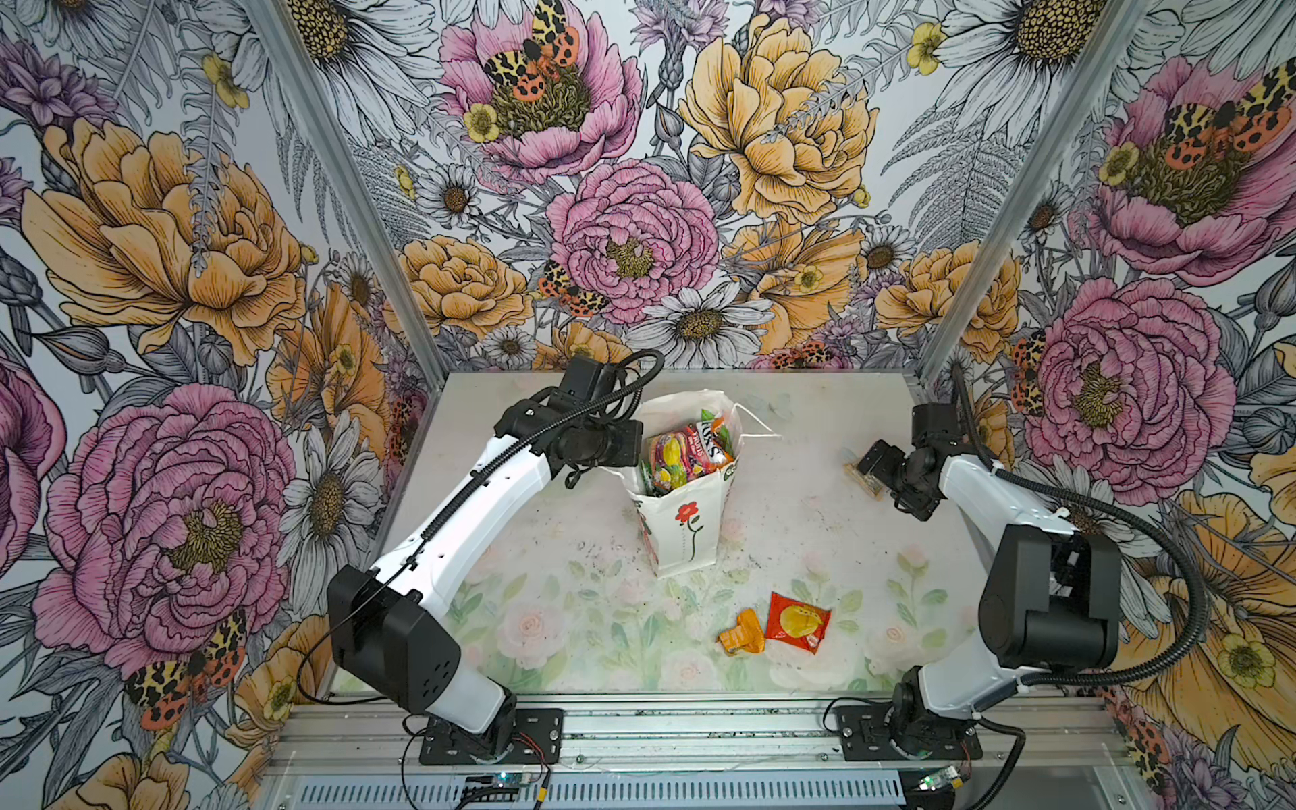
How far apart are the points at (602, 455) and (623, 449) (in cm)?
3.8
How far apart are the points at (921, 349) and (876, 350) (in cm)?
11.0
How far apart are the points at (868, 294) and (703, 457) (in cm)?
58.9
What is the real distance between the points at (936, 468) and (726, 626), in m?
0.419
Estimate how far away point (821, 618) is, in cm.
85.2
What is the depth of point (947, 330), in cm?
116.2
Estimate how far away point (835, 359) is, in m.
1.260
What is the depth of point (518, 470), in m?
0.511
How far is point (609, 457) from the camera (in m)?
0.700
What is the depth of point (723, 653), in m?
0.829
